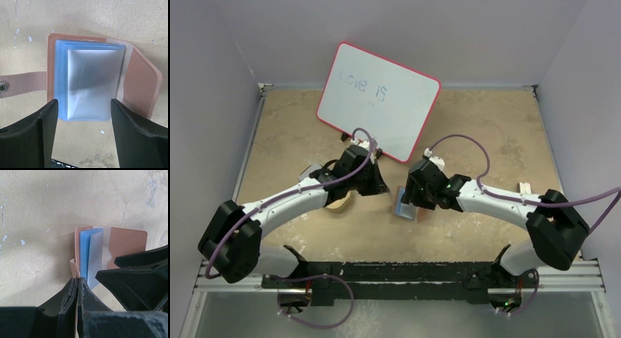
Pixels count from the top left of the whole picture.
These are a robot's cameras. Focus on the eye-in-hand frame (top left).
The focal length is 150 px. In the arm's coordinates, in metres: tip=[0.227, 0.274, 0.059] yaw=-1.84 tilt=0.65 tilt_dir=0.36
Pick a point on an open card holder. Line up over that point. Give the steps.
Open card holder: pixel (141, 84)
Spot straight below the gripper: (92, 93)
Offset right in the image ≈ 0.050 m
Offset up in the image ≈ 0.024 m
Image right, in the arm's axes = (cos(yaw), sin(yaw)) = (cos(-1.84), sin(-1.84)) = (-0.266, -0.964)
Image up, in the arm's axes = (-sin(yaw), cos(yaw)) = (0.964, -0.266)
Move = offset right × image right + offset up × image up = 0.050 × (-0.266, -0.964) + 0.024 × (0.964, -0.266) = (0.010, -0.055) m
Target = tip + move = (0.227, 0.274) + (0.010, -0.055) = (0.237, 0.219) m
Length of the move = √(0.010² + (-0.055)²) = 0.056 m
Lined up to begin with (within 0.02 m)? 0.056 ≥ 0.02, so no
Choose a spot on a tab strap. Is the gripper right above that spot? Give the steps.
Tab strap: pixel (25, 84)
Spot straight below the gripper: (92, 93)
Offset right in the image ≈ -0.057 m
Offset up in the image ≈ 0.015 m
Image right, in the arm's axes = (cos(yaw), sin(yaw)) = (cos(-1.84), sin(-1.84)) = (-0.266, -0.964)
Image up, in the arm's axes = (-sin(yaw), cos(yaw)) = (0.964, -0.266)
Move = offset right × image right + offset up × image up = -0.057 × (-0.266, -0.964) + 0.015 × (0.964, -0.266) = (0.030, 0.051) m
Target = tip + move = (0.227, 0.274) + (0.030, 0.051) = (0.257, 0.325) m
Length of the move = √(0.030² + 0.051²) = 0.059 m
Lined up (within 0.02 m)? 0.059 ≥ 0.02, so no
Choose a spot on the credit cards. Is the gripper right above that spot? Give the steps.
Credit cards: pixel (92, 80)
Spot straight below the gripper: (92, 93)
Offset right in the image ≈ 0.000 m
Offset up in the image ≈ 0.016 m
Image right, in the arm's axes = (cos(yaw), sin(yaw)) = (cos(-1.84), sin(-1.84)) = (-0.266, -0.964)
Image up, in the arm's axes = (-sin(yaw), cos(yaw)) = (0.964, -0.266)
Move = offset right × image right + offset up × image up = 0.000 × (-0.266, -0.964) + 0.016 × (0.964, -0.266) = (0.015, -0.004) m
Target = tip + move = (0.227, 0.274) + (0.015, -0.004) = (0.242, 0.270) m
Length of the move = √(0.015² + (-0.004)²) = 0.016 m
Lined up (within 0.02 m)? 0.016 < 0.02, so yes
